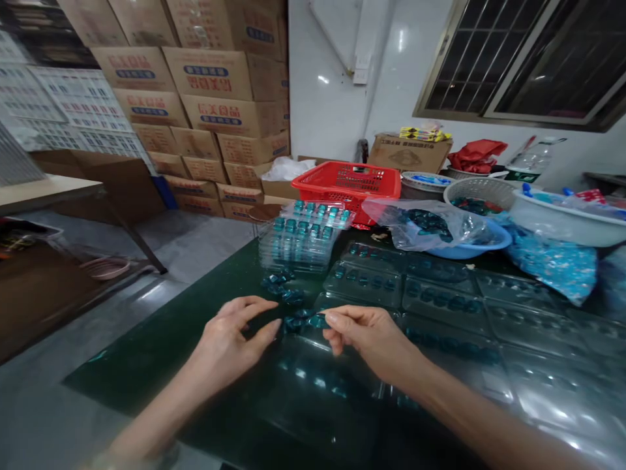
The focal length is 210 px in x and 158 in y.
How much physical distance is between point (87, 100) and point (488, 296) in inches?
108.47

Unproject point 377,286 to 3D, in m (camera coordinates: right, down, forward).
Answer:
(0.138, 0.145, 0.431)

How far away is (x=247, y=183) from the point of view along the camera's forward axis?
1.650 m

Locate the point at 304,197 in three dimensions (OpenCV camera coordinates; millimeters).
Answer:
(-25, -166, 669)

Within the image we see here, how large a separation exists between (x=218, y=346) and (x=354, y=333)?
134mm

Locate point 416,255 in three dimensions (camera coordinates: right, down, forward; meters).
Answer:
(0.278, 0.070, 0.534)

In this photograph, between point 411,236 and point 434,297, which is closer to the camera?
point 434,297

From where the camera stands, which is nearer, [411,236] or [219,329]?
[219,329]

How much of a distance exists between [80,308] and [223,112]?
1652 millimetres

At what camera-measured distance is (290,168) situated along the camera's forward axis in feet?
4.790

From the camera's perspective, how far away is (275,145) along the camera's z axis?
1467 mm

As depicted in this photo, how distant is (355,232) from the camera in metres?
0.621

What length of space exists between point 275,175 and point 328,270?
1164 millimetres

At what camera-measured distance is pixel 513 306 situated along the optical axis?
0.393 meters

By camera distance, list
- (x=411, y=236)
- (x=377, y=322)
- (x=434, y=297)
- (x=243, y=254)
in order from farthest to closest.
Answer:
(x=243, y=254) > (x=411, y=236) > (x=434, y=297) > (x=377, y=322)

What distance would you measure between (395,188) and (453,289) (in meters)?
0.400

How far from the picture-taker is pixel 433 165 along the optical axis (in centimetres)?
107.3

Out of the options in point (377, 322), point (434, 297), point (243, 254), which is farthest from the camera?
point (243, 254)

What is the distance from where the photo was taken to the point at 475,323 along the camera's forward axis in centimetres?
35.6

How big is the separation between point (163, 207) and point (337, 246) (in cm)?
204.2

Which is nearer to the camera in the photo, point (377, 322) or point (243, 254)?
point (377, 322)

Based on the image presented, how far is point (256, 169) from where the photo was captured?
4.900ft

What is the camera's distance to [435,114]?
4.920 ft
